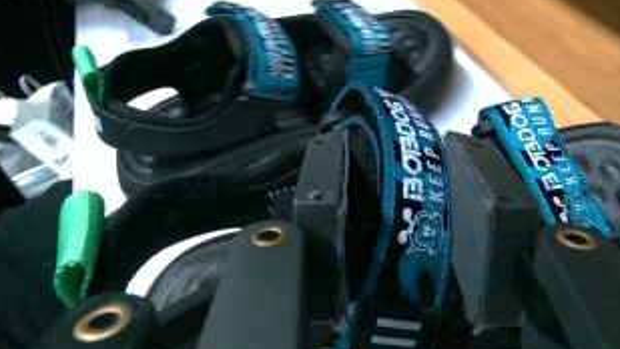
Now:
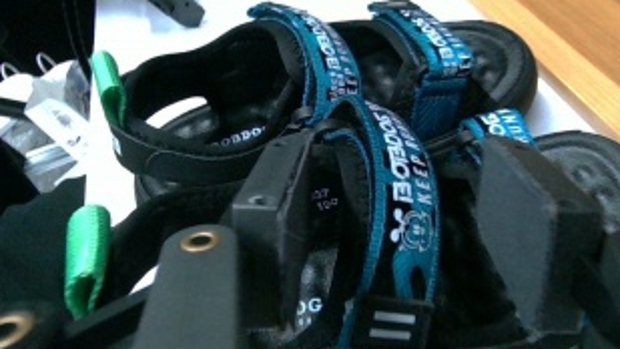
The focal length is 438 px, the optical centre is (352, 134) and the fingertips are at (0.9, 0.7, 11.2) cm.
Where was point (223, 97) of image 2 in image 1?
[191, 87]
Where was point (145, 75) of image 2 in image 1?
[120, 65]
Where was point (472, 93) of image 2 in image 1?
[397, 68]
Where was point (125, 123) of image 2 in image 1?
[104, 103]
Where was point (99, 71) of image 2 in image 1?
[79, 61]
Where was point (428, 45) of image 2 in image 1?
[351, 28]
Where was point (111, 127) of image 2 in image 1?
[93, 109]
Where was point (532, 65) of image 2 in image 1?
[448, 43]
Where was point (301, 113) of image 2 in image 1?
[247, 86]
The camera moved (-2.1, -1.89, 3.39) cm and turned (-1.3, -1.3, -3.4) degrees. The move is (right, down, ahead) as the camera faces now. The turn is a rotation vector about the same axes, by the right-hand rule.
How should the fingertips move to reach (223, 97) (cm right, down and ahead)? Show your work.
Same point in image 1: (191, 87)
Lens distortion: small
With the camera's turn undone = (191, 87) rotated by (1.3, 1.3, 3.4) degrees = (205, 68)
Parallax in y = 68 - 97 = -29 px
Pixels from centre = 68 - 134 = -66 px
Depth = (focal length · move down - pixels from centre · move ahead) / parallax = (438 · (-1.89) - (-66) · 3.39) / (-29) = (-827.82 - (-223.74)) / (-29) = -604.08 / (-29) = 20.8 cm
Right of the camera = (x - centre x) · depth / focal length = (223 - 352) · 20.8 / 438 = -6.1 cm
Down from the camera = (y - centre y) · depth / focal length = (97 - 134) · 20.8 / 438 = -1.8 cm
Offset = (right, down, depth) - fingertips = (-6.1, -1.8, 20.8) - (0.9, 0.7, 11.2) = (-7.0, -2.5, 9.6) cm
Between the fingers? no
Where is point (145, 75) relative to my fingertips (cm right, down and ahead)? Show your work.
Same point in image 1: (120, 65)
Lens distortion: small
With the camera's turn undone = (120, 65) rotated by (1.3, 1.3, 3.4) degrees = (136, 42)
Parallax in y = 42 - 75 = -33 px
Pixels from centre = 42 - 134 = -92 px
Depth = (focal length · move down - pixels from centre · move ahead) / parallax = (438 · (-1.89) - (-92) · 3.39) / (-33) = (-827.82 - (-311.88)) / (-33) = -515.94 / (-33) = 15.6 cm
Right of the camera = (x - centre x) · depth / focal length = (145 - 352) · 15.6 / 438 = -7.4 cm
Down from the camera = (y - centre y) · depth / focal length = (75 - 134) · 15.6 / 438 = -2.1 cm
Offset = (right, down, depth) - fingertips = (-7.4, -2.1, 15.6) - (0.9, 0.7, 11.2) = (-8.3, -2.8, 4.4) cm
Between the fingers? no
